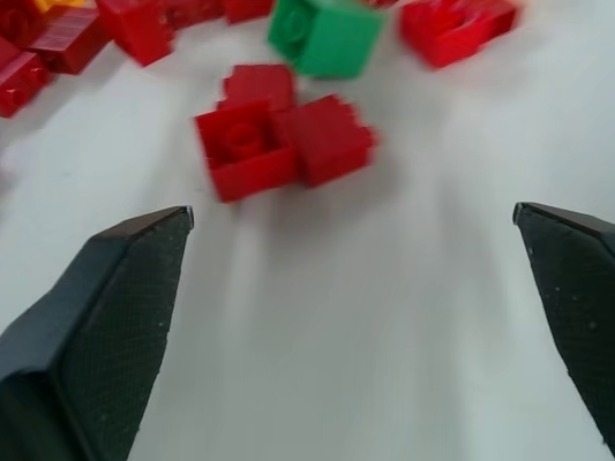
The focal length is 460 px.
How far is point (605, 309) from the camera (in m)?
0.072
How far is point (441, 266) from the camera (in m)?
0.157
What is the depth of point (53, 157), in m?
0.193
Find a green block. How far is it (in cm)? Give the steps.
Pixel: (324, 31)
Edge pixels: (272, 15), (373, 45)
Size in pixels = √((373 − 272)² + (45 − 15)²) = 105 px
Real size ≈ 4.8 cm
Depth = focal length × real size / size in pixels = 460 × 4.8 / 105 = 21.0 cm
